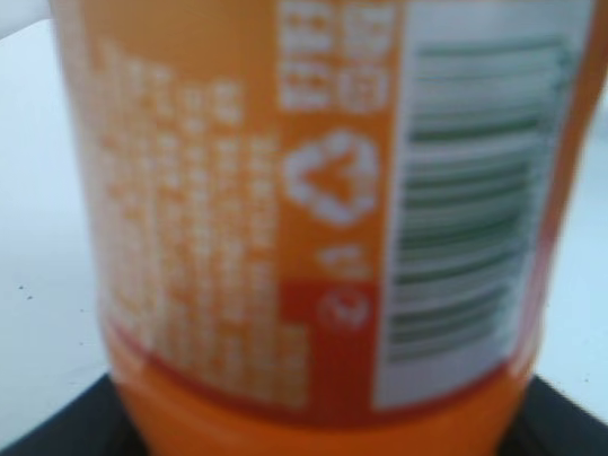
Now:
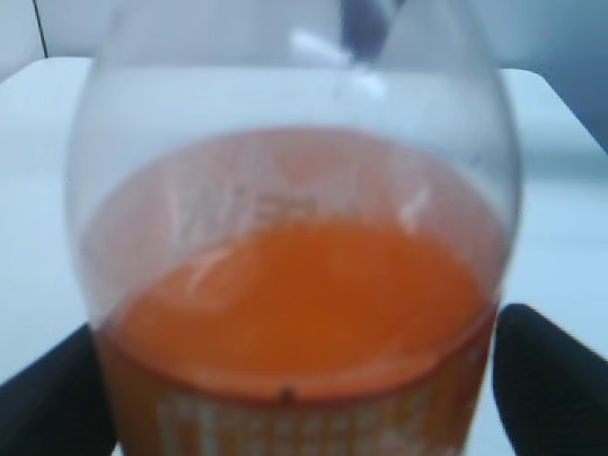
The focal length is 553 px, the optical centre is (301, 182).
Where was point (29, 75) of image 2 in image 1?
[30, 30]
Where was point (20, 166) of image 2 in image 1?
[9, 110]
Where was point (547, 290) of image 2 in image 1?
[597, 236]
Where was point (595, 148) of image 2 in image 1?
out of view
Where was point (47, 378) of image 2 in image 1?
on the gripper
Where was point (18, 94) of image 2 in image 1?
[16, 46]
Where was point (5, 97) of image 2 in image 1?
[1, 49]
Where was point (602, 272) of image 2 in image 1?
out of view
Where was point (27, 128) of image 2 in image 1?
[21, 76]
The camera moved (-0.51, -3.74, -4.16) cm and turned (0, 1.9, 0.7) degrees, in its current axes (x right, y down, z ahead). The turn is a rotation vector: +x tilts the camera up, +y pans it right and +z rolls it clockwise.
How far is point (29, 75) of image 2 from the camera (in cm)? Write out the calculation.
In image 1: (30, 30)
Lens distortion: small
Without the rotation = (30, 30) rotated by (0, -1.9, -0.7) degrees = (5, 31)
Parallax in y = 31 - 75 = -44 px
Pixels from centre = 31 - 182 = -151 px
Depth = (focal length * move down - pixels from centre * move ahead) / parallax = (553 * (-3.74) - (-151) * (-4.16)) / (-44) = (-2068.22 - 628.16) / (-44) = -2696.38 / (-44) = 61.3 cm
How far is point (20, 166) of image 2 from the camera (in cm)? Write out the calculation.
In image 1: (9, 110)
Lens distortion: small
Without the rotation = (9, 110) rotated by (0, -1.9, -0.7) degrees = (-16, 112)
Parallax in y = 112 - 166 = -54 px
Pixels from centre = 112 - 182 = -70 px
Depth = (focal length * move down - pixels from centre * move ahead) / parallax = (553 * (-3.74) - (-70) * (-4.16)) / (-54) = (-2068.22 - 291.2) / (-54) = -2359.42 / (-54) = 43.7 cm
